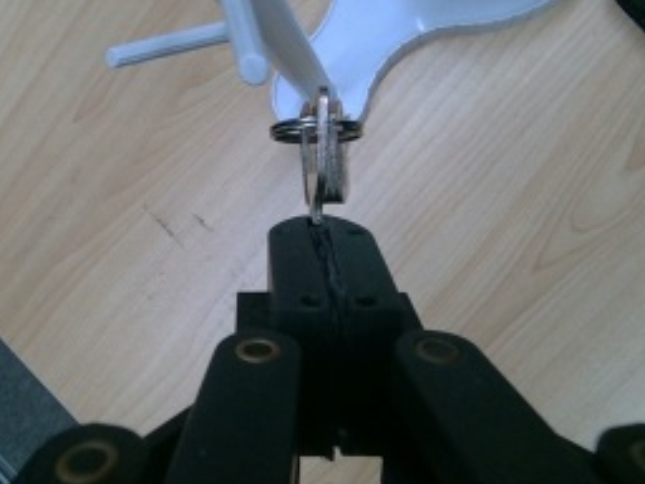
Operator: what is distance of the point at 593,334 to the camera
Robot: ~318 mm
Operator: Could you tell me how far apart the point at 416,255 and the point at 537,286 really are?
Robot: ~67 mm
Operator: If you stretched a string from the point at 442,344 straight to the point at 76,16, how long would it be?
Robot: ~373 mm
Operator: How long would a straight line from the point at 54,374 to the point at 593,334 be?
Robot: ~341 mm
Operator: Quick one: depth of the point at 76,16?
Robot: ~354 mm
